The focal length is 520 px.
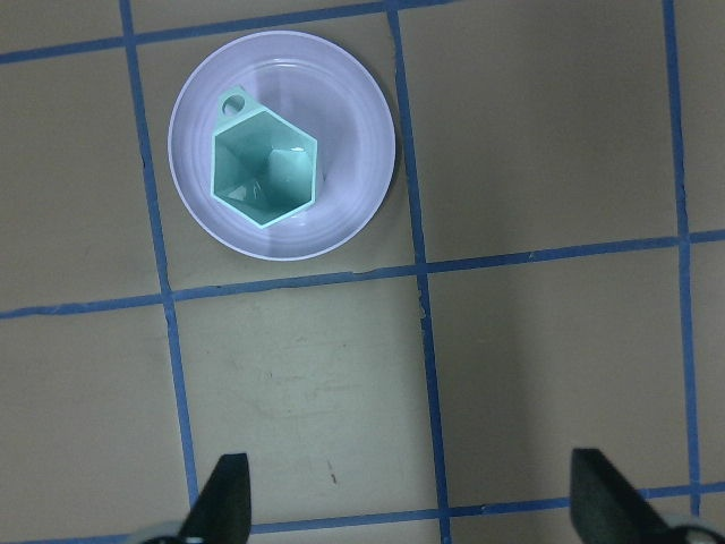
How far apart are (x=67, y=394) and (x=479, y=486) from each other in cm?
41.2

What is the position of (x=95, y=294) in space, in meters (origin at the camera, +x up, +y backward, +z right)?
(-0.022, -0.501, -0.260)

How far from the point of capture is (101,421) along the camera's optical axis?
514mm

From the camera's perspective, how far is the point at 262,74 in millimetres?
472

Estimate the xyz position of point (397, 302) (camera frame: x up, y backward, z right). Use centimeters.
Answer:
(-2.9, -49.5, 2.8)

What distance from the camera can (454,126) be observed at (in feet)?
1.566

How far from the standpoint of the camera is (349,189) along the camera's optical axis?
1.572 feet

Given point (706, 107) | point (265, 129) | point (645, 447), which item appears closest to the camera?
point (265, 129)

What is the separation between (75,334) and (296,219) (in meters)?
0.243

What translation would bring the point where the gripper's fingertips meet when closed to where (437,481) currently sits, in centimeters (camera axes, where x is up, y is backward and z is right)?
(-14.6, -35.0, 5.7)

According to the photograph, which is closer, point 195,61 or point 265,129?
point 265,129

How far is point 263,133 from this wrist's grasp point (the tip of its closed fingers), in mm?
340

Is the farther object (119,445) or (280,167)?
(119,445)

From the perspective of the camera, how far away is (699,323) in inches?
19.25

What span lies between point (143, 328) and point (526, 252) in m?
0.370

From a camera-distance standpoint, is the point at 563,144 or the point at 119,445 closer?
the point at 563,144

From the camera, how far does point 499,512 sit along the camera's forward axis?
511 mm

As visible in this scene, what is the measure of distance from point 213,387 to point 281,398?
67mm

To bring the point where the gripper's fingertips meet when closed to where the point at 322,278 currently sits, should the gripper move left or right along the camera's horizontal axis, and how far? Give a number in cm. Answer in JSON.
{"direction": "left", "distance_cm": 5.4}

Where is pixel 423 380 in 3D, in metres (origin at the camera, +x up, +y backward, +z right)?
(-0.104, -0.501, 0.053)

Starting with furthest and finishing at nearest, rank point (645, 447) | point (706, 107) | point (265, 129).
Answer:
point (645, 447) > point (706, 107) > point (265, 129)

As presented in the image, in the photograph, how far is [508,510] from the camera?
51.1 cm

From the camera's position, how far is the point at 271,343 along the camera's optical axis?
502 mm

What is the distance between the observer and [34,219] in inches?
19.54

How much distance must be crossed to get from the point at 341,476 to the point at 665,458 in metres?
0.313

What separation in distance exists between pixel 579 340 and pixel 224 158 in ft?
1.171

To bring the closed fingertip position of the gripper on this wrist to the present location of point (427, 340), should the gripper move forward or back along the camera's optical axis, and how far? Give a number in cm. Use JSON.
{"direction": "forward", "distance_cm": 33.7}
